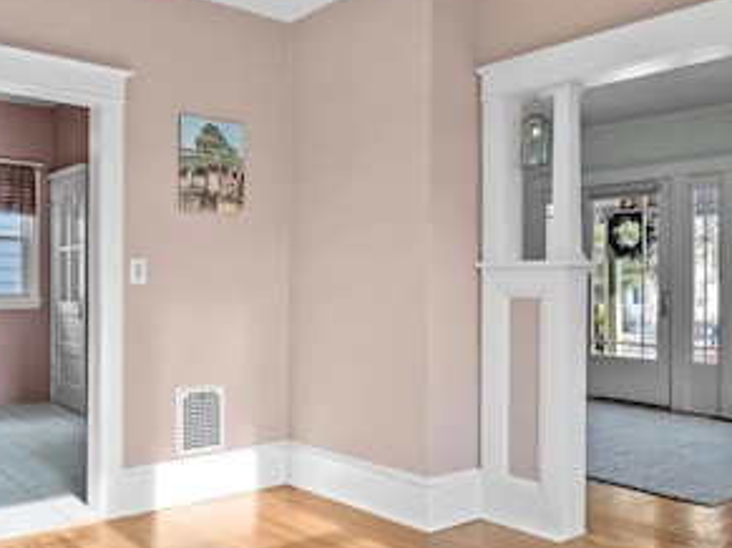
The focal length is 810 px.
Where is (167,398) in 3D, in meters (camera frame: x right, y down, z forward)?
(-1.07, 0.66, 4.24)

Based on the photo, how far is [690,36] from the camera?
3.41 metres

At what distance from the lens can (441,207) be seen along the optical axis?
13.2 ft

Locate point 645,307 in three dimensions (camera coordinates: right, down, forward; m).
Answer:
(2.60, 0.31, 7.89)

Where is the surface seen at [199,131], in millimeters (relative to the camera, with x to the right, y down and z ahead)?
(-924, -785, 4366)

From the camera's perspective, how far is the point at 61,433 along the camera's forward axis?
5811mm

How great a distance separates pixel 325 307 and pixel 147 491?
4.52 ft

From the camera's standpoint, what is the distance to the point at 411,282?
13.3 ft

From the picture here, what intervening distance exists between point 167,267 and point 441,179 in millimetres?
1513

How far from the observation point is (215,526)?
3.92 meters

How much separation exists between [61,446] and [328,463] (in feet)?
6.88

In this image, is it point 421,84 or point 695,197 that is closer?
point 421,84

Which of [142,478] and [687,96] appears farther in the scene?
[687,96]

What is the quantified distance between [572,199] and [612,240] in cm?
445

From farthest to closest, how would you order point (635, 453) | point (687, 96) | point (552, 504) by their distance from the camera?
point (687, 96)
point (635, 453)
point (552, 504)

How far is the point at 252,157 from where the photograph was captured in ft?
15.1

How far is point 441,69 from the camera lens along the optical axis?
4.01 metres

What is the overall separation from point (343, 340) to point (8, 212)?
4174 mm

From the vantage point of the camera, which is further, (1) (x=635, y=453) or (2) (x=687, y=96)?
(2) (x=687, y=96)

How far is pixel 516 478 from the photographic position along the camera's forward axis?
4059mm

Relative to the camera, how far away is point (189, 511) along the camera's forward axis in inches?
164

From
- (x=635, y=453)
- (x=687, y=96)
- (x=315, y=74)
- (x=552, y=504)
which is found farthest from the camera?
(x=687, y=96)

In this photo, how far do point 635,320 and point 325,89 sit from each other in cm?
462
